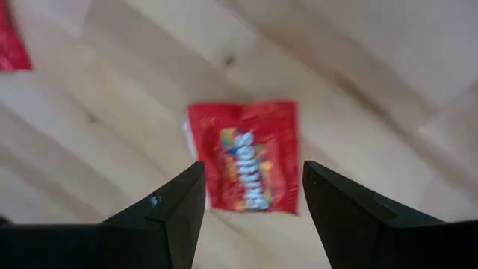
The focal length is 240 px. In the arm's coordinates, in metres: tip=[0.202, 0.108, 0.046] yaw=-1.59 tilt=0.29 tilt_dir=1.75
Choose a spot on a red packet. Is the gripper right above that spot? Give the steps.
Red packet: at (243, 134)
Going straight down, the gripper lands at: (276, 133)
Error right in the image ≈ -0.021 m
Error up in the image ≈ -0.003 m
Image right, in the arm's axes = (cos(yaw), sin(yaw)) = (cos(-1.59), sin(-1.59)) = (-0.019, -1.000)
Image up, in the arm's axes = (-sin(yaw), cos(yaw)) = (1.000, -0.019)
Move = error right · image right + error up · image up = -0.021 · (-0.019, -1.000) + (-0.003) · (1.000, -0.019) = (-0.003, 0.021) m
Target = tip + move = (0.202, 0.108) + (-0.003, 0.021) = (0.199, 0.129) m
Distance to move = √((-0.003)² + 0.021²) = 0.021 m
Lined up (within 0.02 m)? 0.021 ≥ 0.02, so no
